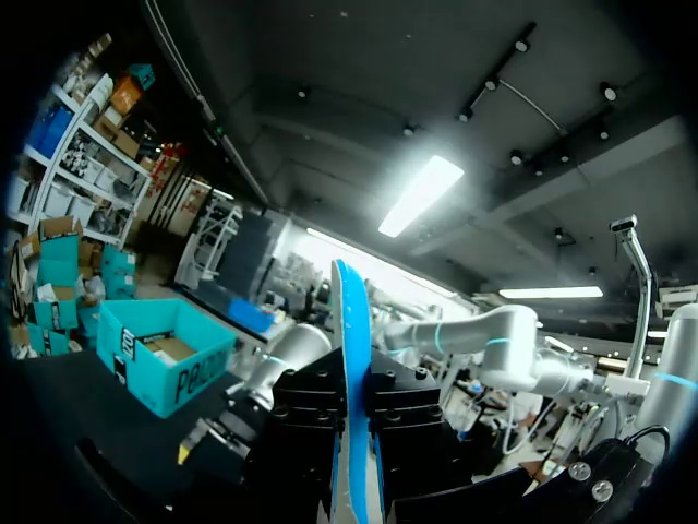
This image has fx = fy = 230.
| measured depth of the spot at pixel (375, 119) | 2.17 m |
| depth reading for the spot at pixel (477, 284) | 4.83 m |
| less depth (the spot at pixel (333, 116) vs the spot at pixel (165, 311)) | the spot at pixel (165, 311) |
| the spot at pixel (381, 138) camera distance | 2.42 m |
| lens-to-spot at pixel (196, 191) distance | 3.65 m |
